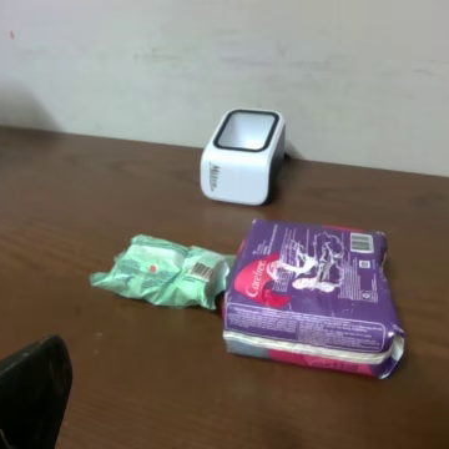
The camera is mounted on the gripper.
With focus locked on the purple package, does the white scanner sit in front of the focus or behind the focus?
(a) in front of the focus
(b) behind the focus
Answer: b
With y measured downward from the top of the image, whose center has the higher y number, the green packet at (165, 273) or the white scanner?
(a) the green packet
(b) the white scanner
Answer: a
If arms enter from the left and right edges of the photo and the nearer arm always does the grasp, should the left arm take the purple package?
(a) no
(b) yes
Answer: a
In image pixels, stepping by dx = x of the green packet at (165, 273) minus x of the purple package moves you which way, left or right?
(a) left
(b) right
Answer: a
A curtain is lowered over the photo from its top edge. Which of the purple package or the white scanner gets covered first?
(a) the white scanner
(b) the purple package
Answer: a
